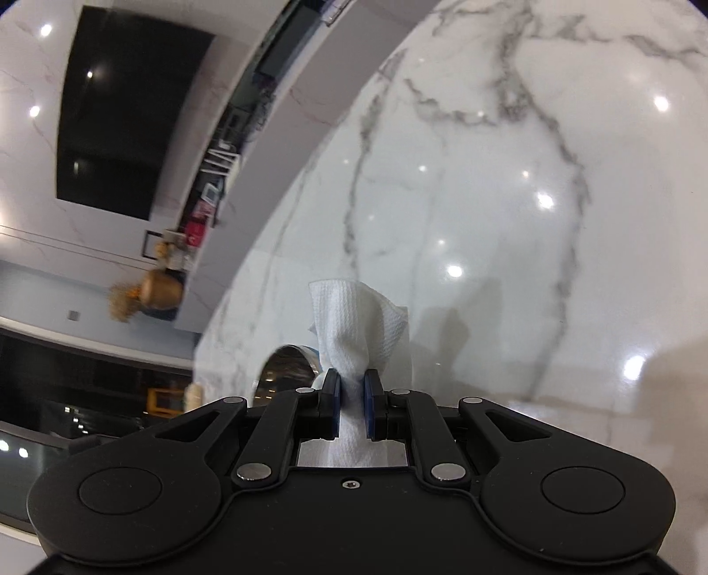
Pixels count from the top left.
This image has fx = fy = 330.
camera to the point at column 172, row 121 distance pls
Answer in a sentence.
The camera is 128 cm from the point at column 172, row 121.
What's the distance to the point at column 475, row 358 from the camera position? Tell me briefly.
Around 19 cm.
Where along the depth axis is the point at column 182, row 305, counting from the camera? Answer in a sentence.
I'd estimate 231 cm.
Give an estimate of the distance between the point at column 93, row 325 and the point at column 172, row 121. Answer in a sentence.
They're about 191 cm apart.
